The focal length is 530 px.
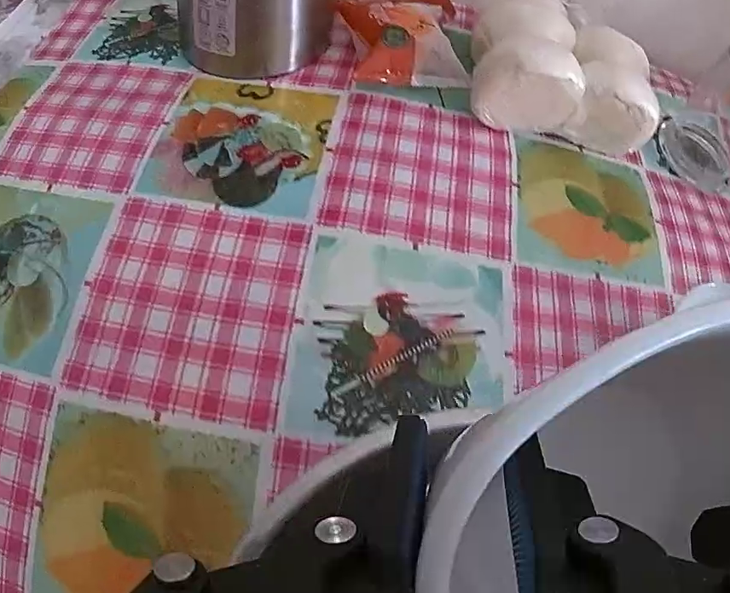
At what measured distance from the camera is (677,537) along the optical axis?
126mm

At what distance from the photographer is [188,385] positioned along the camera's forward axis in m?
0.25

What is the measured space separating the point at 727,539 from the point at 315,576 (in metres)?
0.10

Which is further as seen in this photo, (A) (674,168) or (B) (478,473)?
(A) (674,168)

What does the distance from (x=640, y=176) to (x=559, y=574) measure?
383mm

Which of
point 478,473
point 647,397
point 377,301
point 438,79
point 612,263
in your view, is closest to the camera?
point 478,473

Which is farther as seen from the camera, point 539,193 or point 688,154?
point 688,154

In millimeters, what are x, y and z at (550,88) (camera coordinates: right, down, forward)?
(121, -143, 319)

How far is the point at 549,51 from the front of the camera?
310mm

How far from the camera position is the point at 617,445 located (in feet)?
0.43

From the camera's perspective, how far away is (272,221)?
12.01 inches

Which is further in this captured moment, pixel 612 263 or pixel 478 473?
pixel 612 263

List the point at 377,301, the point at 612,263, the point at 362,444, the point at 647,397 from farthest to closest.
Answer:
the point at 612,263, the point at 377,301, the point at 362,444, the point at 647,397

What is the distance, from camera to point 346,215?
311 mm

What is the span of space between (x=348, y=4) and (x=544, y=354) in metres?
0.30

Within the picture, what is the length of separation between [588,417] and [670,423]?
0.077 ft

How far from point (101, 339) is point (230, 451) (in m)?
0.09

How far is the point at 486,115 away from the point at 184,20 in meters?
0.24

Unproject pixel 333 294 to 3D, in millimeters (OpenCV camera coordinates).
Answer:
(-18, -1, 287)

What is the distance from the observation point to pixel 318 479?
0.18 m

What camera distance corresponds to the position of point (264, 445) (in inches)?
9.66

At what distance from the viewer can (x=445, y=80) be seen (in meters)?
0.36

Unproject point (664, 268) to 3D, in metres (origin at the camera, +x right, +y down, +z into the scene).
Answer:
(0.209, -0.020, 0.324)
